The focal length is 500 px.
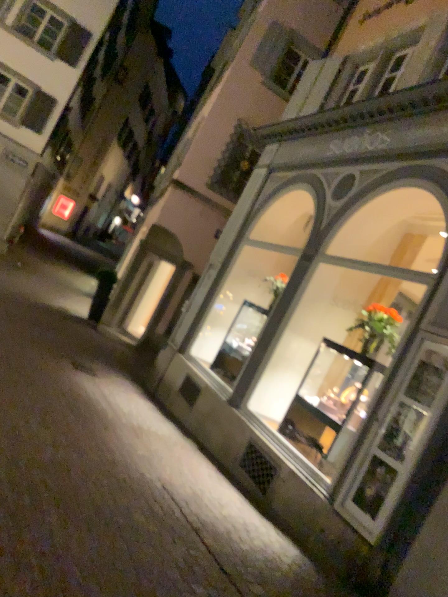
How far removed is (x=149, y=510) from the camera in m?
3.47

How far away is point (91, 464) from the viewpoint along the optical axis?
12.5 feet

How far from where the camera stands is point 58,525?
2.70 metres

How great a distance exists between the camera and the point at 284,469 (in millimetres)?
4730

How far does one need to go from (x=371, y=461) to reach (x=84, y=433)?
8.07 feet

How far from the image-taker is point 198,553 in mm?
3180

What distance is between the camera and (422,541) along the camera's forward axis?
3422 millimetres

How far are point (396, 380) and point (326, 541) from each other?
1.37 m

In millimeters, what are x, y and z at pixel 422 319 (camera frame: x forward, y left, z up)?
(4082, -1617, -222)

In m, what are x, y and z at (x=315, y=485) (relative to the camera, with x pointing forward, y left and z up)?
(4.36, -0.79, -1.67)

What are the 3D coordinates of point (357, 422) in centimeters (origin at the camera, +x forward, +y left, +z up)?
(454, -121, -118)

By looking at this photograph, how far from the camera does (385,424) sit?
3965 millimetres

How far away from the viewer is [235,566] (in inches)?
126

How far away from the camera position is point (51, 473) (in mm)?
3328
